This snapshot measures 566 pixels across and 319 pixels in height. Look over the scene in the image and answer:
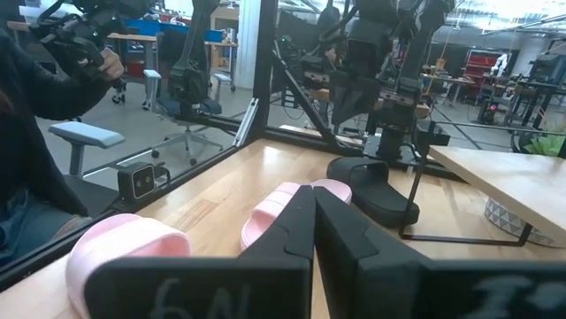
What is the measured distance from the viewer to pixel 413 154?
27.72 inches

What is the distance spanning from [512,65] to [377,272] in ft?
16.968

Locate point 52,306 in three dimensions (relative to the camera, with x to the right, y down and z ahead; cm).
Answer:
(-21.0, 13.3, 26.0)

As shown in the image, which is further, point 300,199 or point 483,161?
point 483,161

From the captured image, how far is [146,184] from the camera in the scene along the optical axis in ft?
1.402

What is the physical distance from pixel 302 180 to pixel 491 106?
463.8 cm

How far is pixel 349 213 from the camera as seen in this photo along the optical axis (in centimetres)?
8.1

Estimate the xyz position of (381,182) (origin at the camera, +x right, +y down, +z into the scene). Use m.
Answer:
(0.190, 0.042, 0.549)

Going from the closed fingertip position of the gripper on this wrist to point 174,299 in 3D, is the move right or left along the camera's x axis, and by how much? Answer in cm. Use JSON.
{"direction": "left", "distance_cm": 2.4}

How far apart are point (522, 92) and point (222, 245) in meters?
4.930

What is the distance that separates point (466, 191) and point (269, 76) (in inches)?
21.23

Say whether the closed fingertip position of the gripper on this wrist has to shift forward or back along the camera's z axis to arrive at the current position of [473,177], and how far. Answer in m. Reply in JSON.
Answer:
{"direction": "forward", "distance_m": 0.189}

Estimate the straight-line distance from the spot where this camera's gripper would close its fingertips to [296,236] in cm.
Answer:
4.2

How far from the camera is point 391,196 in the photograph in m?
0.498

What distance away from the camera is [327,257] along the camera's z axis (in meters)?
0.081

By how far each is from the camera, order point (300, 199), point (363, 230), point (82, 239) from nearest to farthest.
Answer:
point (363, 230) → point (300, 199) → point (82, 239)

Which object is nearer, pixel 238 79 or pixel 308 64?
pixel 308 64

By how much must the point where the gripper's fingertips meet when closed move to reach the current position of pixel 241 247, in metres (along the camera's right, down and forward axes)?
(-0.059, 0.086, 0.235)

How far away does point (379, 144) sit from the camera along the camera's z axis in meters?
0.700

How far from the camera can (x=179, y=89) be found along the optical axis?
91.2 cm

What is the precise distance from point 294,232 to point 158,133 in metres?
3.214

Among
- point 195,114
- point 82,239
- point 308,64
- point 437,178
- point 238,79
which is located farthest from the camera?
point 238,79

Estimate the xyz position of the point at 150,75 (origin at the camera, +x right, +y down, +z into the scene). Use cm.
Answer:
(-112.5, -72.1, 244.4)

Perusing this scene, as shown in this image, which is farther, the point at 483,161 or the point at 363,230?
the point at 483,161

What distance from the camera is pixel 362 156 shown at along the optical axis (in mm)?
720

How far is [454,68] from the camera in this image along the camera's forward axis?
412.3cm

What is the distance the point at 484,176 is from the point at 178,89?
85.9cm
